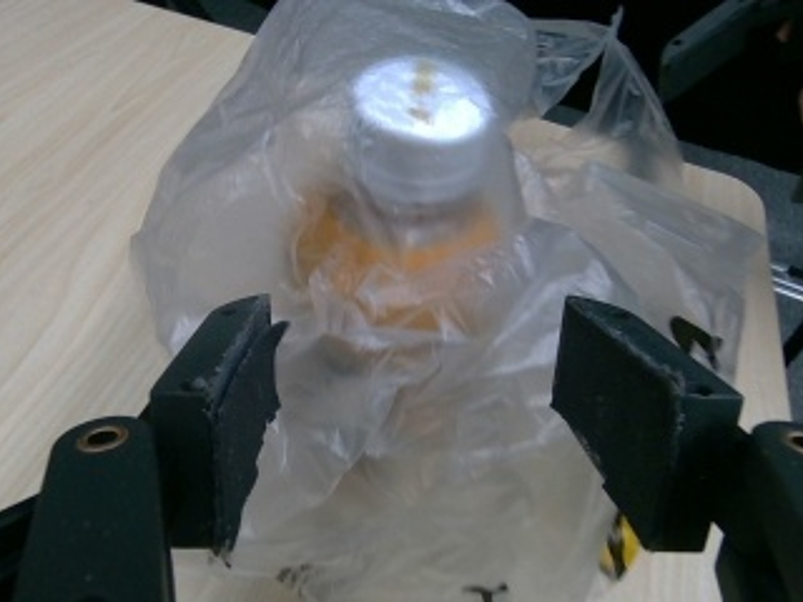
From this photo, how wide is the white cap? Use a full sentence.
Answer: Edge to edge, the white cap spans 2.9 cm.
please estimate depth for the white cap
Use a full sentence.
Answer: The z-distance from the camera to the white cap is 10.5 cm.
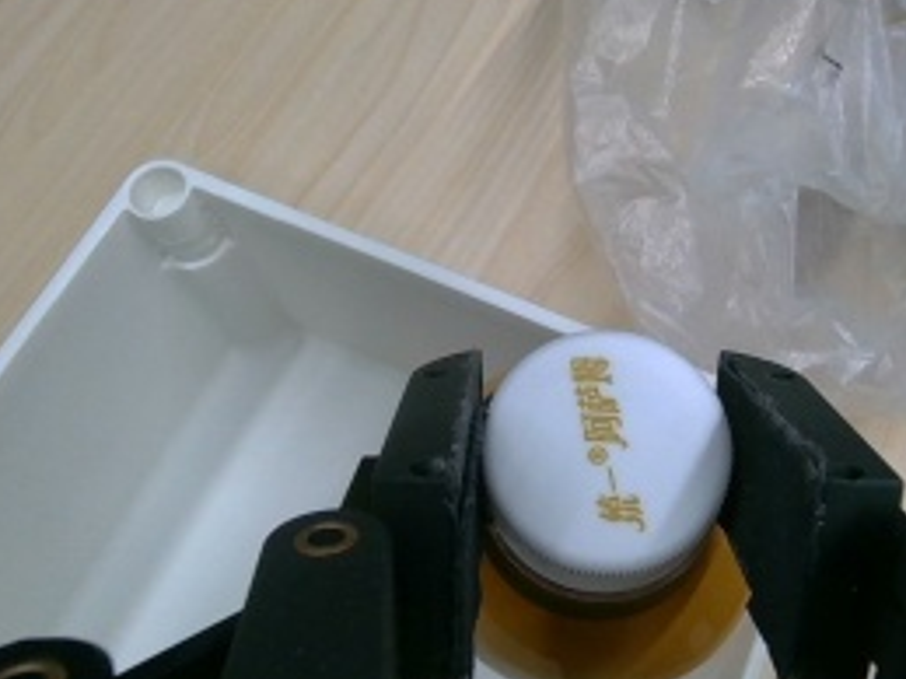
please estimate depth for the bottle
Use a full sentence.
Answer: The z-distance from the camera to the bottle is 8.5 cm.
